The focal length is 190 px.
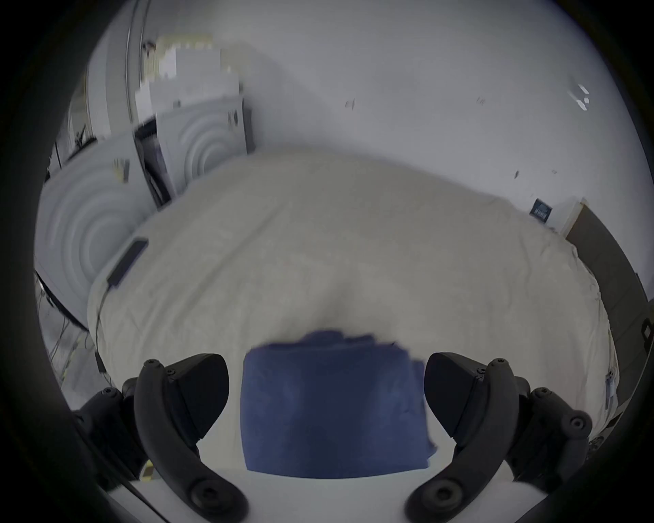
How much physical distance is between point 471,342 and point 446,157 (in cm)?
93.4

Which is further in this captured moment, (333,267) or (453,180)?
(453,180)

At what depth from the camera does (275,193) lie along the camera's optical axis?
1.728ft

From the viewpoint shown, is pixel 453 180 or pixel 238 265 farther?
pixel 453 180

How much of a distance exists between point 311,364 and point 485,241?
561mm

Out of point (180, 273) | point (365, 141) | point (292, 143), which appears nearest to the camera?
point (180, 273)

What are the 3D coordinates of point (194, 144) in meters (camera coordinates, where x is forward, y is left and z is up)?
(0.632, 0.604, 0.535)

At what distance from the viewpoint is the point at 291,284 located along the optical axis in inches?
12.66

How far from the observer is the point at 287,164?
0.70 metres

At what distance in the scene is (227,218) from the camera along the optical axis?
17.38 inches

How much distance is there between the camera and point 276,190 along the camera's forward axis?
0.54 meters

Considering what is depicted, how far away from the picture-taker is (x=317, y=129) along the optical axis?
2.996ft

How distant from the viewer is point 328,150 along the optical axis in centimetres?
88.1

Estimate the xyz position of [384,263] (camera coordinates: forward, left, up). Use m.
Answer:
(0.361, -0.110, -0.002)

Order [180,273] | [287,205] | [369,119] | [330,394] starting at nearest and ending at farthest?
[330,394] < [180,273] < [287,205] < [369,119]

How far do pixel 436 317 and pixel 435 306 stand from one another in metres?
0.02

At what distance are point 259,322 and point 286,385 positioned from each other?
118 millimetres

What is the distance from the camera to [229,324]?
0.873ft

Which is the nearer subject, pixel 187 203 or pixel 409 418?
pixel 409 418

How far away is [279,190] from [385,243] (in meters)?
0.35

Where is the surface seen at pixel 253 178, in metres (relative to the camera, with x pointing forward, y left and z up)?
(0.600, 0.257, 0.291)

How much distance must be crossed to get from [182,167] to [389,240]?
88.2 centimetres

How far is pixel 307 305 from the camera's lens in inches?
11.67
